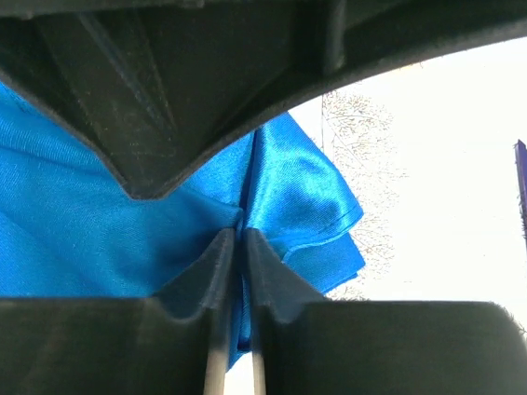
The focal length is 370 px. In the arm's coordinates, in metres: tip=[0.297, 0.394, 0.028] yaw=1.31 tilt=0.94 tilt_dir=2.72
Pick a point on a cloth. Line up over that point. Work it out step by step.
Cloth: at (41, 224)
Where the gripper would land: (239, 237)
Offset right in the picture ≈ -0.076 m
Offset up in the picture ≈ 0.007 m
Picture right, in the arm's axes = (cos(yaw), sin(yaw)) = (cos(1.31), sin(1.31)) = (0.258, 0.966)
Picture up, in the arm's axes = (-sin(yaw), cos(yaw)) = (-0.966, 0.258)
Move = offset right · picture right + offset up · picture up = -0.076 · (0.258, 0.966) + 0.007 · (-0.966, 0.258) = (-0.026, -0.072) m
Target = tip + move = (0.297, 0.394) + (-0.026, -0.072) = (0.271, 0.322) m
Distance to move = √((-0.026)² + (-0.072)²) = 0.077 m
Lined up to begin with (within 0.02 m)? 0.077 ≥ 0.02, so no
